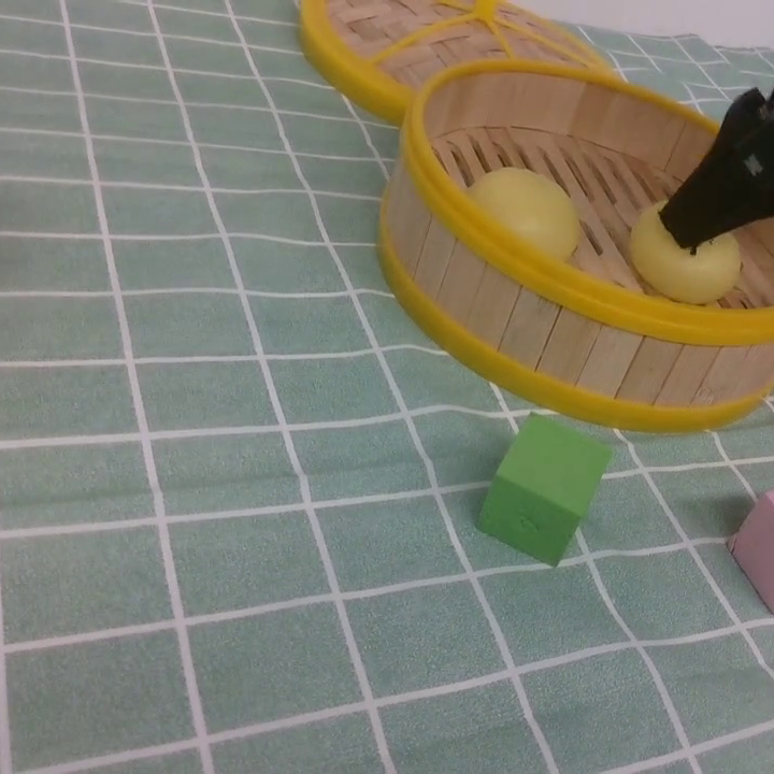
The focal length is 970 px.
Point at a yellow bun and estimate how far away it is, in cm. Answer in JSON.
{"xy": [692, 277], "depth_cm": 46.7}
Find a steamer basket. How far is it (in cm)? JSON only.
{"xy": [634, 361], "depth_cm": 39.9}
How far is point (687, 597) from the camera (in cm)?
36.2
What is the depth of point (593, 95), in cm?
54.0
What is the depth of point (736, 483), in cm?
42.1
